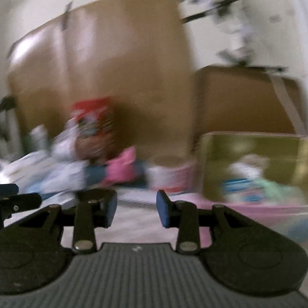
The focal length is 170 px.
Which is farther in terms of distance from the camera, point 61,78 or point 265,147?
point 61,78

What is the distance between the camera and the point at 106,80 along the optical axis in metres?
0.502

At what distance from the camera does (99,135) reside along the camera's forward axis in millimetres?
454

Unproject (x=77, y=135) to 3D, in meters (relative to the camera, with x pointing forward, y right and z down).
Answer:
(0.459, -0.212, -0.052)

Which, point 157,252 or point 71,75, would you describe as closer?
point 157,252

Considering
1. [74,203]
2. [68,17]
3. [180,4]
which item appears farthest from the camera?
[68,17]

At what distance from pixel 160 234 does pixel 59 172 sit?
0.258 meters

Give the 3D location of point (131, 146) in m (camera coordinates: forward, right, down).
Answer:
(0.554, -0.071, -0.023)

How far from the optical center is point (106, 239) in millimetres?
228

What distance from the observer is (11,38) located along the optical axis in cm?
50.3

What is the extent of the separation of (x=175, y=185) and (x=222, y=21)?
46.8 centimetres

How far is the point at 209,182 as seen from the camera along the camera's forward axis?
351mm

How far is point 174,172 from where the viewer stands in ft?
1.034

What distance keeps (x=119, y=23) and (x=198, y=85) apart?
0.311 m

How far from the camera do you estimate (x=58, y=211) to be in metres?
0.077

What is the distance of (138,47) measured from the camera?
17.65 inches

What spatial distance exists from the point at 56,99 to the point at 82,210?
617 millimetres

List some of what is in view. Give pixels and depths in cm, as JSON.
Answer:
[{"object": "open box", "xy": [259, 147], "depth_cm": 40.7}, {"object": "smaller box", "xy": [246, 99], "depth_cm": 41.6}, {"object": "red printed bag", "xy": [95, 123], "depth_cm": 44.2}]
